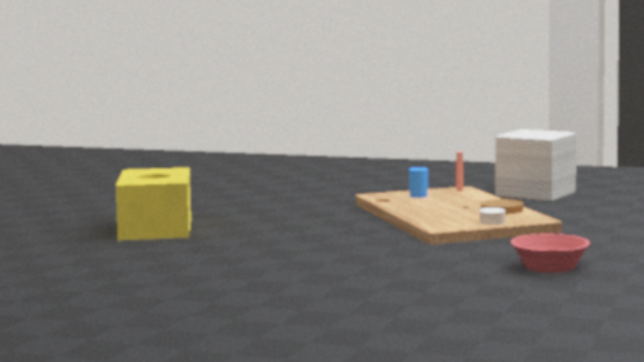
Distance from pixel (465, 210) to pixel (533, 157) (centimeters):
12
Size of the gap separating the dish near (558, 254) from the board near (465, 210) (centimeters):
7
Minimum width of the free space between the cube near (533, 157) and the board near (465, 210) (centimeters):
2
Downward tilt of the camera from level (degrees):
9
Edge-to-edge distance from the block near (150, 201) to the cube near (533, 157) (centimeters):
27
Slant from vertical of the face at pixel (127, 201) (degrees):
0
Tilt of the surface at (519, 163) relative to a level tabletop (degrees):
90
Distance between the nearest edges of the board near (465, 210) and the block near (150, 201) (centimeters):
15
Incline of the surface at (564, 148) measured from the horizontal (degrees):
90
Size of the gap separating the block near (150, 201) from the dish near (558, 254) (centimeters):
26
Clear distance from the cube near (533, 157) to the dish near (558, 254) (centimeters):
22
